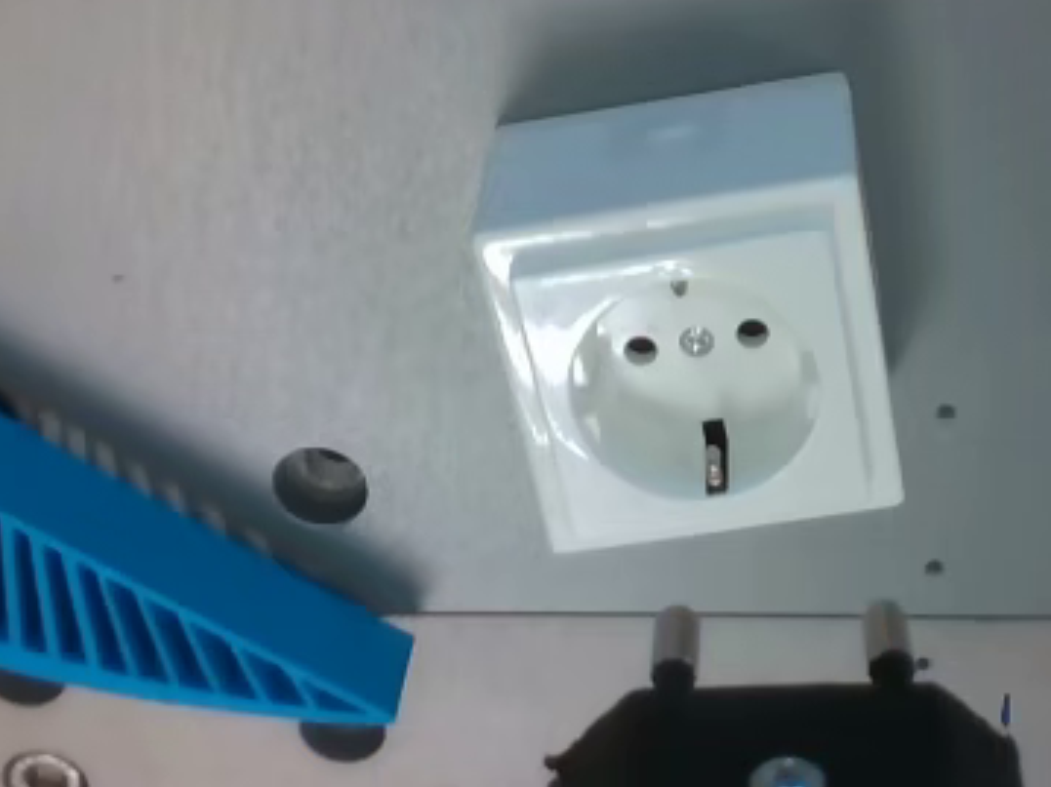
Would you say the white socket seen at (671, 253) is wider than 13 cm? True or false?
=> False
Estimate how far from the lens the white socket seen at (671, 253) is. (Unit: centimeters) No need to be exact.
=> The scene depth at the white socket seen at (671, 253) is 27 cm.
